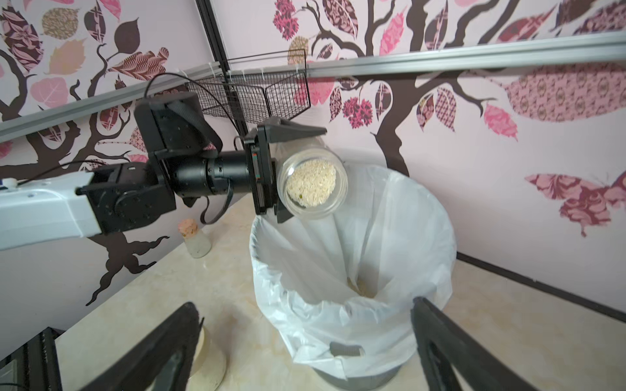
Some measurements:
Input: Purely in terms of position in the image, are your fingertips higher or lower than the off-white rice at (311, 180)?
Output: Lower.
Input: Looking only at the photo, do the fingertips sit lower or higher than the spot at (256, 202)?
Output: Lower.
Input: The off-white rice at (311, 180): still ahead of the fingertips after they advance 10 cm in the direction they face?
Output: Yes.
